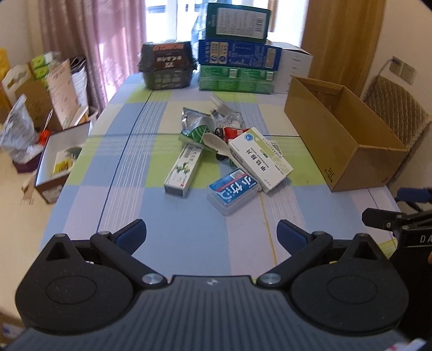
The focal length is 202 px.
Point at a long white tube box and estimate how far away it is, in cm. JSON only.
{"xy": [184, 168], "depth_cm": 36.5}
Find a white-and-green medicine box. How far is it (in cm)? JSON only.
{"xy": [260, 160], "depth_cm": 36.8}
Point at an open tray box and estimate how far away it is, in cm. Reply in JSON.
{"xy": [57, 160], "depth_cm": 74.5}
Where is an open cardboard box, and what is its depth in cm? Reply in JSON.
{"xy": [342, 138], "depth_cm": 32.7}
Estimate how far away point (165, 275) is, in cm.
25.4
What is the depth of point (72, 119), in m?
1.086
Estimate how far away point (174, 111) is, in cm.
55.6
